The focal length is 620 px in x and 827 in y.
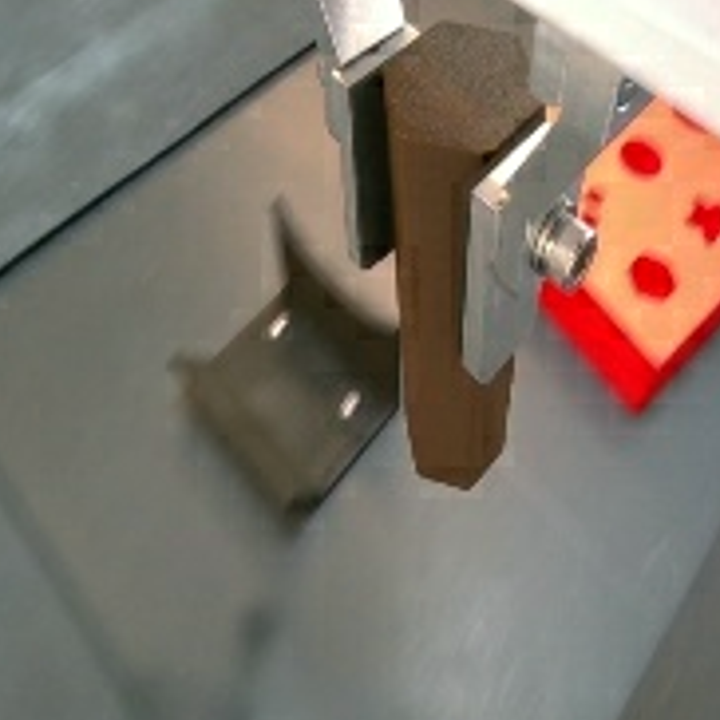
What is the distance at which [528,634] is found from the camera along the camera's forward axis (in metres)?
0.37

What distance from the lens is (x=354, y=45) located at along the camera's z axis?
0.427 ft

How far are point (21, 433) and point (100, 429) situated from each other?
0.06m

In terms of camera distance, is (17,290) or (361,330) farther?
(17,290)

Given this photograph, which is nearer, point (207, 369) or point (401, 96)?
point (401, 96)

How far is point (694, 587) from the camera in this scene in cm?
37.2

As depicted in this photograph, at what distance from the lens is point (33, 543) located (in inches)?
16.08

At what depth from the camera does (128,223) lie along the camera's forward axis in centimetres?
53.6

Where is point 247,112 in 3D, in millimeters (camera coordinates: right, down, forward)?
(-104, -173, 595)

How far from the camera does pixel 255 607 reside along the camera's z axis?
388 mm

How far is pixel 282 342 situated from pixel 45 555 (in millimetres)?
189

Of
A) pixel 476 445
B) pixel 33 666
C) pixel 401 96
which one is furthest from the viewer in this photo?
pixel 33 666

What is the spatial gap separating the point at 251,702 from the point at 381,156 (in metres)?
0.30

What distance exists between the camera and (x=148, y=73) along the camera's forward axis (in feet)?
1.84

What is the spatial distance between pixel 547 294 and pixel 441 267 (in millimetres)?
365

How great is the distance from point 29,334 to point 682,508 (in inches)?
19.25

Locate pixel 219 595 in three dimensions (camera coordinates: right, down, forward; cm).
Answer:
(-8.9, 11.2, 39.3)

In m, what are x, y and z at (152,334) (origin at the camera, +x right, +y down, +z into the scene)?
(-0.157, -0.014, 0.485)

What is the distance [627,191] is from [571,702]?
0.29 m

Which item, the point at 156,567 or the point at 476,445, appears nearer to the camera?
the point at 476,445

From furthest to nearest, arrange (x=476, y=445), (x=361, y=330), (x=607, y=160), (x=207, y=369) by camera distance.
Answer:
1. (x=607, y=160)
2. (x=207, y=369)
3. (x=361, y=330)
4. (x=476, y=445)

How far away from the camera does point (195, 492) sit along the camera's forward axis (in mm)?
425

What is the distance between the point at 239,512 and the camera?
1.369ft
